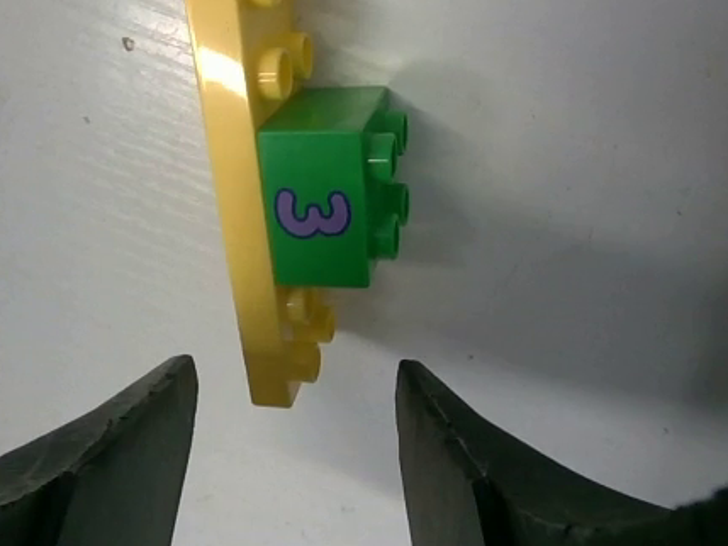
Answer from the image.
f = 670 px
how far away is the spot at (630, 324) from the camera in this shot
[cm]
About 15.6 cm.
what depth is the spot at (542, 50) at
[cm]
It's roughly 13.1 cm from the lens.
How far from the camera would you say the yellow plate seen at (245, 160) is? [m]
Estimated at 0.119 m.
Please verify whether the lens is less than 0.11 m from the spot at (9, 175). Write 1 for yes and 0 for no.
0
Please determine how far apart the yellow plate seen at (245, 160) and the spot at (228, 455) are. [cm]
It comes to 11.6 cm.
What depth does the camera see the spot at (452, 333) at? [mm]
Maybe 166 mm.
